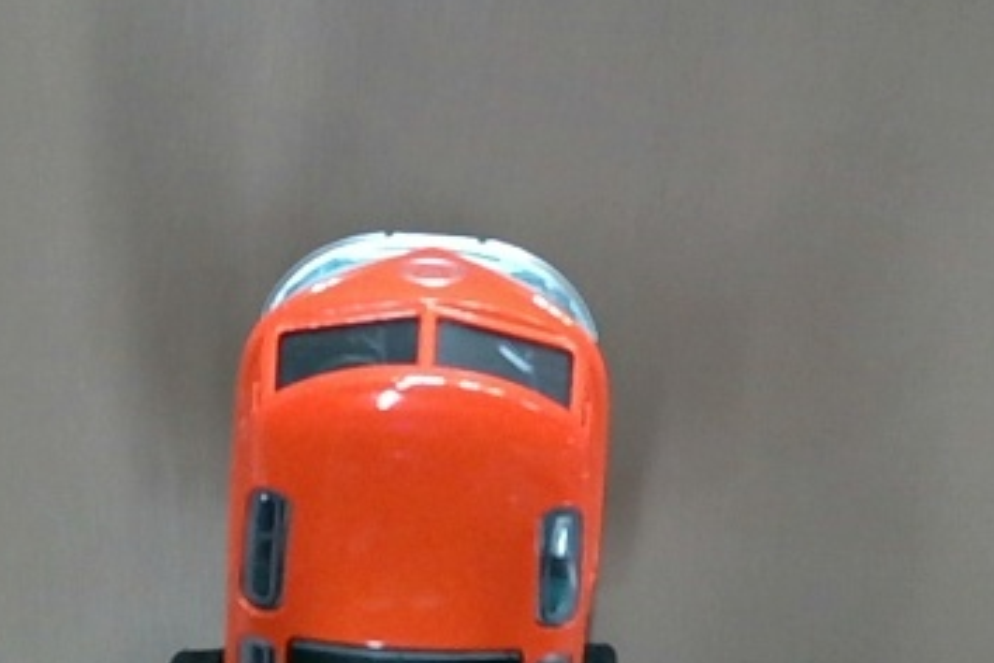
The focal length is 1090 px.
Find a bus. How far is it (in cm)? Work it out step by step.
Pixel: (419, 380)
Opposite edges: (228, 589), (590, 607)
Apparent span = √((590 - 228)² + (607 - 589)²) = 362 px
Actual span ≈ 4.3 cm
Distance from the camera = focal length · actual span / apparent span = 1090 · 4.3 / 362 = 12.9 cm
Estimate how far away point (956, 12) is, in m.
0.16
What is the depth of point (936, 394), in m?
0.17
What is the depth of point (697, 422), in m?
0.17
